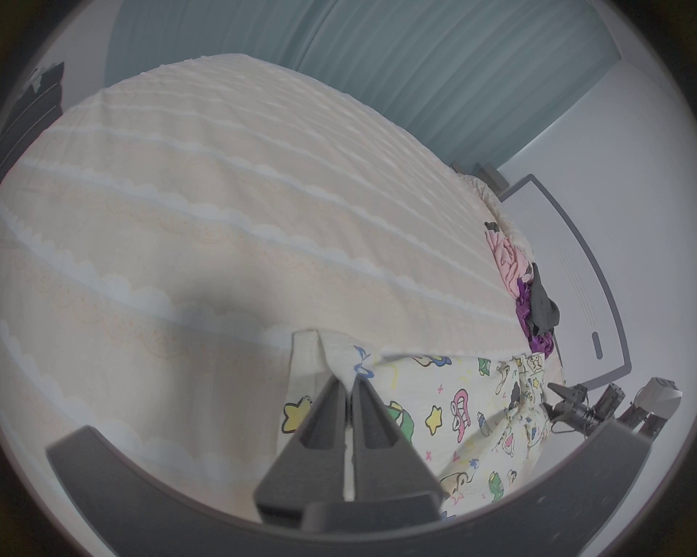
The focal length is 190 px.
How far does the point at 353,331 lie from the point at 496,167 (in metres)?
2.056

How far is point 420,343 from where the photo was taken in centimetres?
16.7

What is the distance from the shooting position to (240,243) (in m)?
0.121

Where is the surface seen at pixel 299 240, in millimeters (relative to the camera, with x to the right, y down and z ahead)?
(-39, -31, 149)

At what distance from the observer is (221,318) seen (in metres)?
0.095

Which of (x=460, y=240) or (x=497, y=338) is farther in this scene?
(x=460, y=240)

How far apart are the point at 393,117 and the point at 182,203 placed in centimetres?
142.0

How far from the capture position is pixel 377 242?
20.3 cm

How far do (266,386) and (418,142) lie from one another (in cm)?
114.6

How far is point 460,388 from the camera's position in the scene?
0.475 feet

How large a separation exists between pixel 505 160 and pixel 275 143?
2015mm

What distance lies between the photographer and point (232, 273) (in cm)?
10.9

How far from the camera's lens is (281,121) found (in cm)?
23.5

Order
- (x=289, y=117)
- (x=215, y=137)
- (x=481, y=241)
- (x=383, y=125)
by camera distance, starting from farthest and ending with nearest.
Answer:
(x=383, y=125) > (x=481, y=241) > (x=289, y=117) > (x=215, y=137)

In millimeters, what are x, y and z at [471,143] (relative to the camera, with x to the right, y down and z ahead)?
(991, -1088, 1130)

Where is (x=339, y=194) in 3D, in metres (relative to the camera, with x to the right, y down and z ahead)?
(-0.010, -0.098, 0.208)

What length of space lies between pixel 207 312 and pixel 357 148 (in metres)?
0.365

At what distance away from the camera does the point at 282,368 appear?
10.0 cm

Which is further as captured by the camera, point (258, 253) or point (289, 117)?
point (289, 117)

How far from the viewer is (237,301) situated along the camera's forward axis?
104 mm

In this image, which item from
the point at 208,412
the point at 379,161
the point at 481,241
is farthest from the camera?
the point at 481,241
